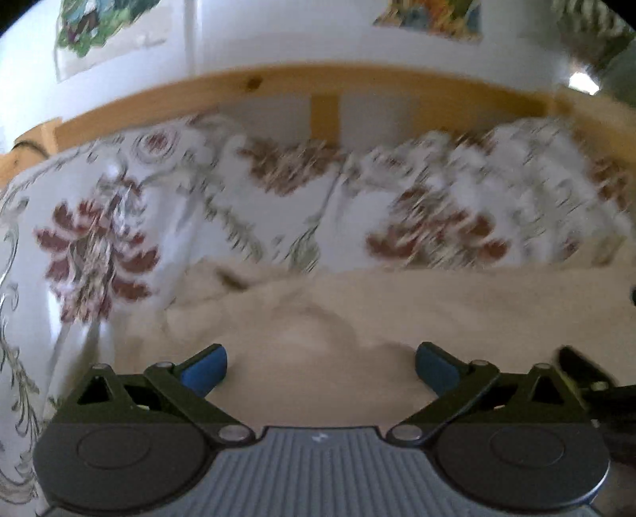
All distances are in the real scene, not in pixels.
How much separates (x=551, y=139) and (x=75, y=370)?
66.2 cm

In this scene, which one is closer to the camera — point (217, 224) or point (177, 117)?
point (217, 224)

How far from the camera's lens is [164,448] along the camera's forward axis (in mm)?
48

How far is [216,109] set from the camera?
0.383 metres

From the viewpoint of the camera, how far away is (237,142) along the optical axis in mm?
387

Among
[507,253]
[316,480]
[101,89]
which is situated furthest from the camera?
[101,89]

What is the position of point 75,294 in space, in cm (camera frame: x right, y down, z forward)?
(-20.9, 1.7, 18.6)

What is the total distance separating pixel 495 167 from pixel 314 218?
27.1 centimetres

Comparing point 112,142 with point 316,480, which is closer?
point 316,480

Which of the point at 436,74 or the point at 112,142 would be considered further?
the point at 436,74

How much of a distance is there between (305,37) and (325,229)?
0.365m

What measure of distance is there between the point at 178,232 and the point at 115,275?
84mm

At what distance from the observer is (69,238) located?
0.673 ft

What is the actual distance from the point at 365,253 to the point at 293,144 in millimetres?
255

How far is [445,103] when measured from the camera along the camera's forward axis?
415 millimetres

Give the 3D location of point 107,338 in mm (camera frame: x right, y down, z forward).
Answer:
(-180, 54, 198)

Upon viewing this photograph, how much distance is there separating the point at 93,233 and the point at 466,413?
0.310 meters

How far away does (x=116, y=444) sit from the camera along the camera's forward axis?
0.045m

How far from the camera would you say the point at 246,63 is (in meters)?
0.391

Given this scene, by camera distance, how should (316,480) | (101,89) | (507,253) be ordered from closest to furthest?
1. (316,480)
2. (507,253)
3. (101,89)

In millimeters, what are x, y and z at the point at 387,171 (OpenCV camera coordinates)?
(91, -140, 377)

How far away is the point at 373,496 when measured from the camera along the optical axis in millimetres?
41

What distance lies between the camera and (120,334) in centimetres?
20.3
